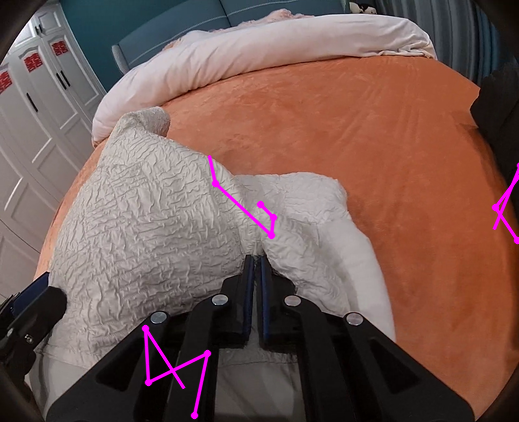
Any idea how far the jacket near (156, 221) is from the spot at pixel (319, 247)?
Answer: That's roughly 9.6 cm.
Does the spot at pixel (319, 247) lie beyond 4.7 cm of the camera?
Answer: yes
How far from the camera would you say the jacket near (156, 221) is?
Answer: The jacket near (156, 221) sits about 10.0 cm away.
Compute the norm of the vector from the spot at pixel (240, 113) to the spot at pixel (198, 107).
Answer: Just about 18.5 cm.
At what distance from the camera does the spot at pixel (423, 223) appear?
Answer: I'd estimate 13.7 cm.
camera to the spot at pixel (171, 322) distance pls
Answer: I'd say 6.5 cm.
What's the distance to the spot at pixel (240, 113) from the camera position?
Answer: Roughly 35.1 cm.
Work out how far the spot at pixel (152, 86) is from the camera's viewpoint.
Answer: Its depth is about 57.6 cm.
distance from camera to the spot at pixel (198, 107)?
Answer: It's roughly 45.7 cm from the lens.
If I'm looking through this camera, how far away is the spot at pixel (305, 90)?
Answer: Looks like 34.8 cm.
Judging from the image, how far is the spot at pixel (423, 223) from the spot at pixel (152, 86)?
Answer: Estimated: 86.3 cm.
